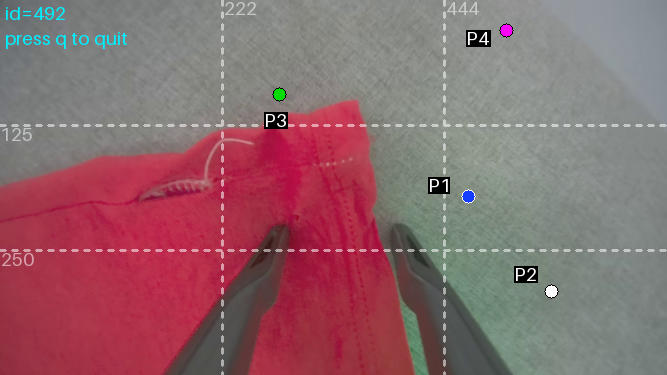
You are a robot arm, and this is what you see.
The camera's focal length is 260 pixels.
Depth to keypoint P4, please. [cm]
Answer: 10.5 centimetres
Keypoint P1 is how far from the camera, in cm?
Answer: 10.2 centimetres
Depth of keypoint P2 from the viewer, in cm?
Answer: 10.2 centimetres
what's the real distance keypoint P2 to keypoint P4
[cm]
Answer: 10.9 centimetres
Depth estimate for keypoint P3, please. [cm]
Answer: 9.6 centimetres
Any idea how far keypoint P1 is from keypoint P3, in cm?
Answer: 8.3 centimetres
